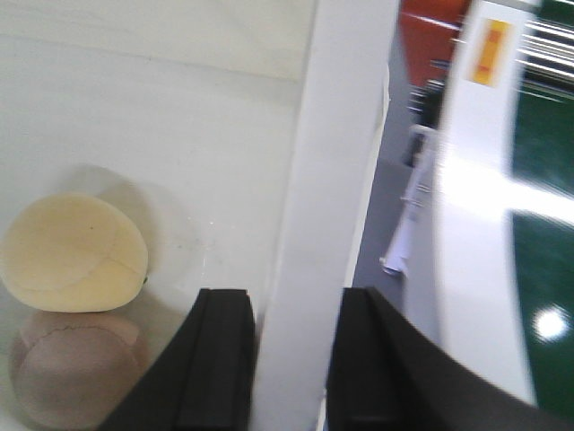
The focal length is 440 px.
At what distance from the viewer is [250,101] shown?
333mm

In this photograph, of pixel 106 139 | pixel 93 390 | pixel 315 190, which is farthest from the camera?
pixel 106 139

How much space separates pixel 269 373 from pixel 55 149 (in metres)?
0.32

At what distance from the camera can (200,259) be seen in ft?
1.06

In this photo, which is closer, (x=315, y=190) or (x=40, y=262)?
(x=315, y=190)

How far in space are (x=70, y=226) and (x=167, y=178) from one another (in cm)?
8.5

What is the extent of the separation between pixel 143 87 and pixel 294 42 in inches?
5.37

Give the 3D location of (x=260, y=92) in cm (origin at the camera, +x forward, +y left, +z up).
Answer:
(33.2, 1.9, 8.2)

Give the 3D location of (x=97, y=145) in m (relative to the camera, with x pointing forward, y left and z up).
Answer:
(0.337, 0.143, 0.042)

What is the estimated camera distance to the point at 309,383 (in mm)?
82

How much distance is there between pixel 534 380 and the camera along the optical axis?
381mm

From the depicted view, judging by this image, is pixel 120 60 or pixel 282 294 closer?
pixel 282 294

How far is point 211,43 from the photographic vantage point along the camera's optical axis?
0.951 ft

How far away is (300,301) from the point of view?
0.271 ft

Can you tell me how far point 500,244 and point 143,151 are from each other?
0.32 meters

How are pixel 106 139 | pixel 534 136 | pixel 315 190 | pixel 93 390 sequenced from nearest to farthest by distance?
1. pixel 315 190
2. pixel 93 390
3. pixel 106 139
4. pixel 534 136

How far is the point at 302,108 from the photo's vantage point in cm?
8.1

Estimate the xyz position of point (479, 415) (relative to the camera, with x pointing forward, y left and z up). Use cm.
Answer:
(6.2, -2.7, -3.0)

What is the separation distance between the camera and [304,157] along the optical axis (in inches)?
3.21

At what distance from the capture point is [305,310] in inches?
3.25

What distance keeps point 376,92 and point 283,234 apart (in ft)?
0.10

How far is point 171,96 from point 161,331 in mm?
173
